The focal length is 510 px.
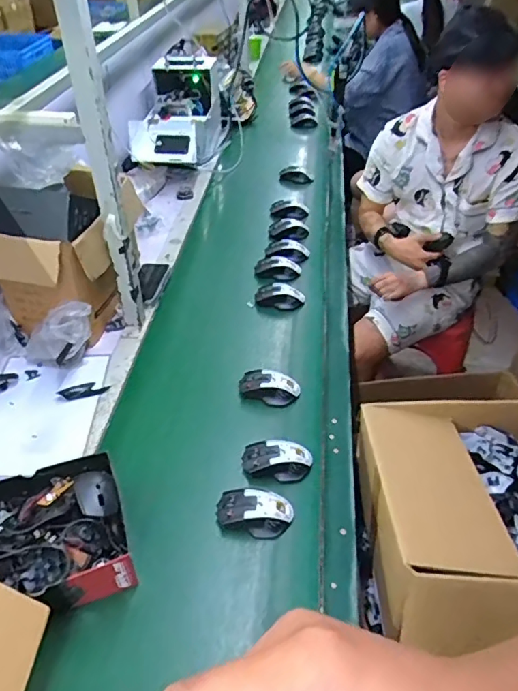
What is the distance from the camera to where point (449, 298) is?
1.476m

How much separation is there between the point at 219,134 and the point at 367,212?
2.389 ft

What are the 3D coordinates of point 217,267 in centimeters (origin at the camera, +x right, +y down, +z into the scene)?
(-10.9, -20.4, 133.9)

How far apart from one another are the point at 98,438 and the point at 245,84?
81.88 inches

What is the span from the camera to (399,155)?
1467 millimetres

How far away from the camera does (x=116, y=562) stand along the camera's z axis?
695 mm

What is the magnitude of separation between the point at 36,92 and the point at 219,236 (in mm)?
575

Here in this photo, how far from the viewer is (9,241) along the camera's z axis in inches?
38.16

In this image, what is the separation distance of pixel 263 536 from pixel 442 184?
1.092 m

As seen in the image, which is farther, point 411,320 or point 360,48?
point 360,48

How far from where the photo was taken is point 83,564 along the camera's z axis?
69.8 cm

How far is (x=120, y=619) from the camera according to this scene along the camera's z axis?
0.705 meters

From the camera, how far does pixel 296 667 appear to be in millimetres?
153

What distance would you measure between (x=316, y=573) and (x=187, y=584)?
18.8cm

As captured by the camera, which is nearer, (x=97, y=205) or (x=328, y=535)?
(x=328, y=535)

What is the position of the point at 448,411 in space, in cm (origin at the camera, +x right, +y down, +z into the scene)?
(37.4, 12.9, 101.1)

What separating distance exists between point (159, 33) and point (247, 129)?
1.562 ft

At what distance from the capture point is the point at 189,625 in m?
0.711

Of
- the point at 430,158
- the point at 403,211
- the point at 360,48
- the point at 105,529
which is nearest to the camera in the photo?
the point at 105,529

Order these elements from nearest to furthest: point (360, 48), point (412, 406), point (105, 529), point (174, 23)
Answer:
1. point (105, 529)
2. point (412, 406)
3. point (174, 23)
4. point (360, 48)

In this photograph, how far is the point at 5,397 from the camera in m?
1.002

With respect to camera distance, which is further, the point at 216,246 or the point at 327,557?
the point at 216,246

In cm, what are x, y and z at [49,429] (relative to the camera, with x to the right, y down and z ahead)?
(-38.8, 15.6, 95.1)
